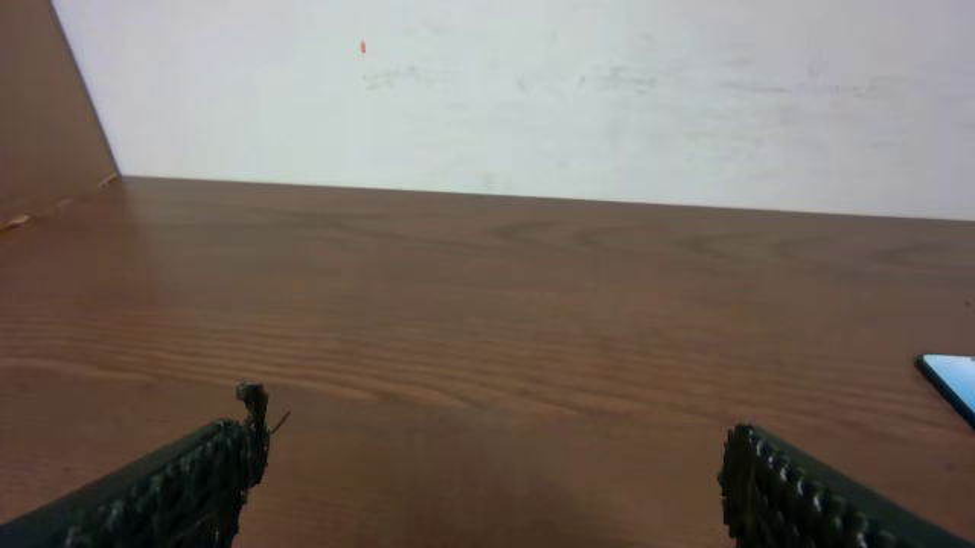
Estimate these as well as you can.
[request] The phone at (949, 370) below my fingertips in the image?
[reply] no
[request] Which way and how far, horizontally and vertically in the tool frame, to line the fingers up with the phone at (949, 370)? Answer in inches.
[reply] right by 12.8 inches / down by 5.6 inches
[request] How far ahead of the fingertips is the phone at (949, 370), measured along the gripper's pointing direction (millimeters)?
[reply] approx. 212 millimeters
